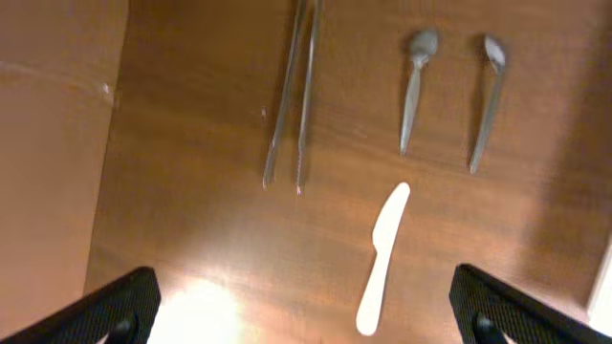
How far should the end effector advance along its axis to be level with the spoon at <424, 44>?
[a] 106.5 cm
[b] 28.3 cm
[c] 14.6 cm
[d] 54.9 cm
[b] 28.3 cm
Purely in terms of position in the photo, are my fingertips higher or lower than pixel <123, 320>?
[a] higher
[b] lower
[a] higher
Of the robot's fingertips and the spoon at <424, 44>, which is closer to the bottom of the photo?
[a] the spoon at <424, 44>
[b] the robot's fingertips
[b] the robot's fingertips
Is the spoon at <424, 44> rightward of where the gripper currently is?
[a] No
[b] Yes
[b] Yes
